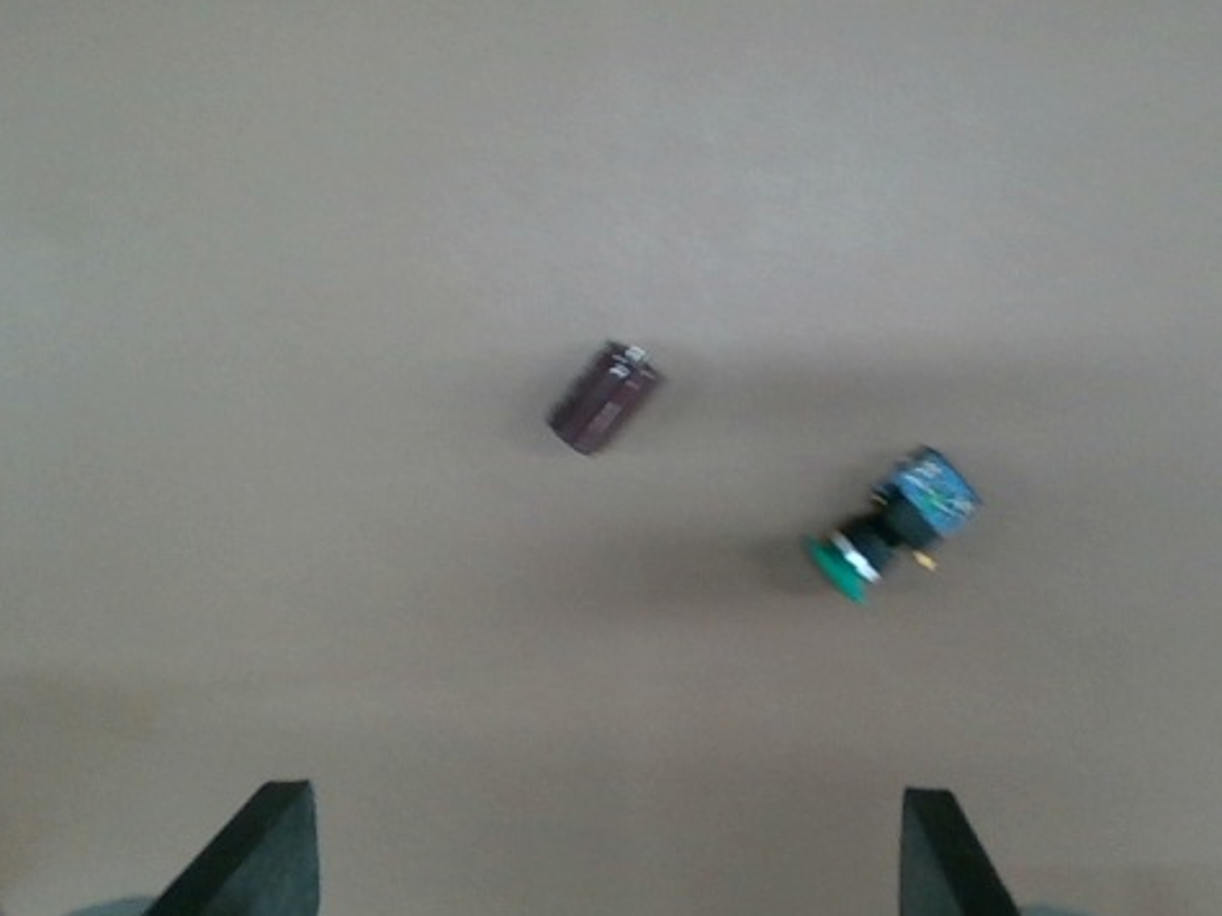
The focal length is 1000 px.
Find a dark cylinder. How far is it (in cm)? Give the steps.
Location: (605, 394)
Endpoints: (567, 442), (642, 354)
Apparent span = √((642 − 567)² + (442 − 354)²) = 116 px
Real span ≈ 5.5 cm
Depth = focal length × real span / apparent span = 1000 × 5.5 / 116 = 47.4 cm
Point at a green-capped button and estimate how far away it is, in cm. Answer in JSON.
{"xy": [883, 533], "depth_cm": 47.6}
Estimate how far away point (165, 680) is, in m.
0.53
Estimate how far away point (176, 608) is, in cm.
52.6
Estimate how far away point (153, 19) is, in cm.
47.9
